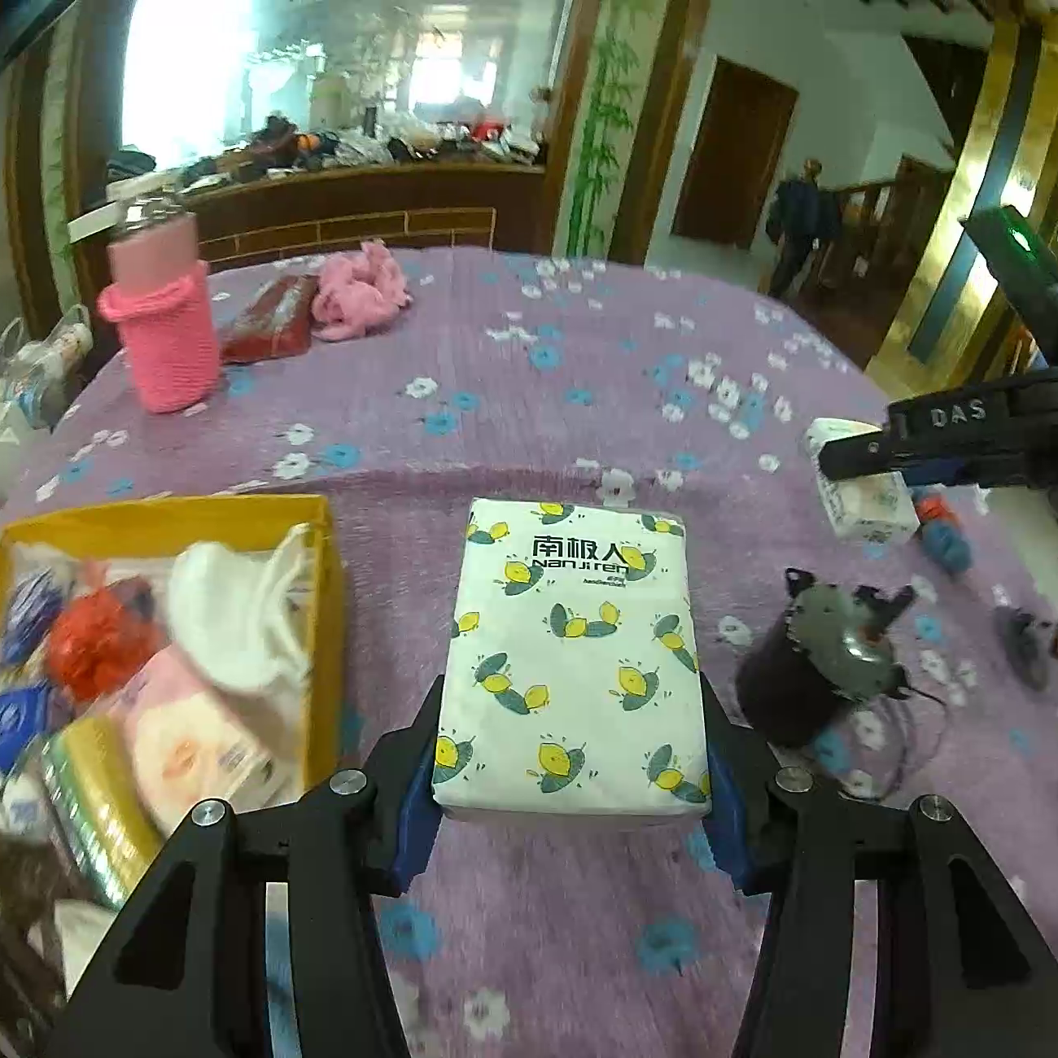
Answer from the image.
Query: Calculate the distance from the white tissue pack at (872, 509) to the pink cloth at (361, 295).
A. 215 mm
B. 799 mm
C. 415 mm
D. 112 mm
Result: C. 415 mm
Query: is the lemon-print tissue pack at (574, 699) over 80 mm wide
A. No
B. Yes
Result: A. No
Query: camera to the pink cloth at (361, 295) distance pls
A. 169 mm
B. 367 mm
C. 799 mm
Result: B. 367 mm
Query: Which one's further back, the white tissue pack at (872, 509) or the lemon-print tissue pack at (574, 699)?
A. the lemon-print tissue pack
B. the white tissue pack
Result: B. the white tissue pack
